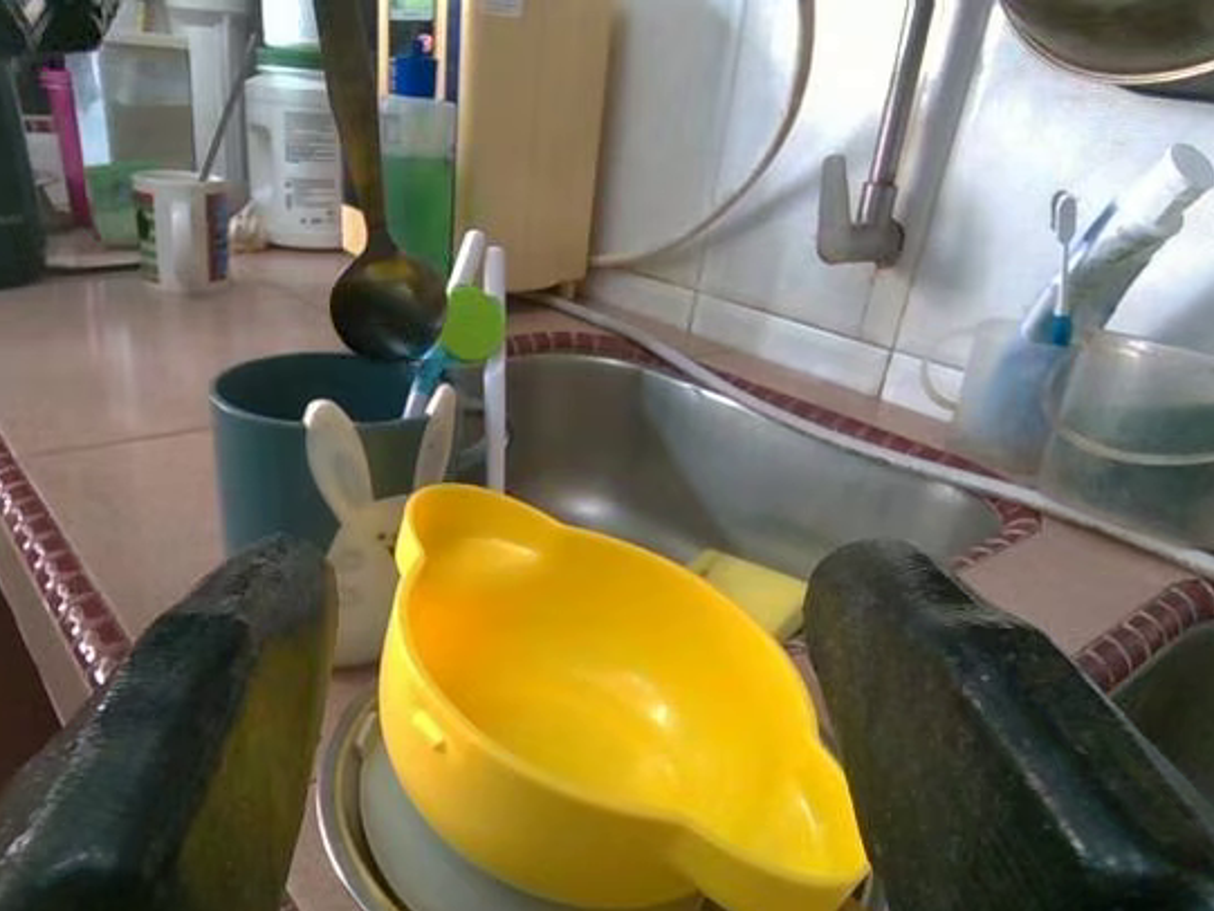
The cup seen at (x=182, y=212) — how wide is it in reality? Approx. 7.3 cm
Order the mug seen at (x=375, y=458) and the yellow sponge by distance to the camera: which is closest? The mug
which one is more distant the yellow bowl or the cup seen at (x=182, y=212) The cup
